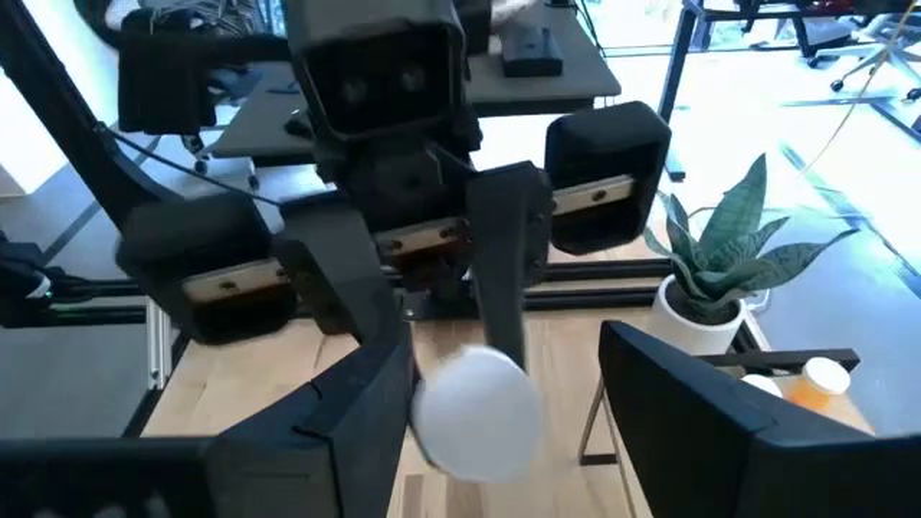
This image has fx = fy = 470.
The axial distance from the jaws to the white cap near (x=829, y=376) is 18.2 cm.
Depth aside, aligning with the white cap near (x=829, y=376) needs a move of 24.5 cm to the right and 13.6 cm down.
